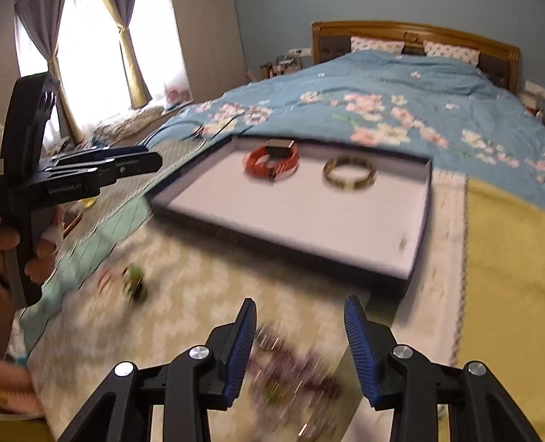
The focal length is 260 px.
Prompt: Say the depth of point column 488, row 296. Answer in centimeters. A rough figure will do.
Response: 14 cm.

Prompt: Is point column 479, row 226 further back in the scene than point column 407, row 68?
Response: No.

Prompt: Is point column 154, row 170 farther from the camera than point column 225, row 79, or is it the other way around?
Response: Point column 225, row 79.

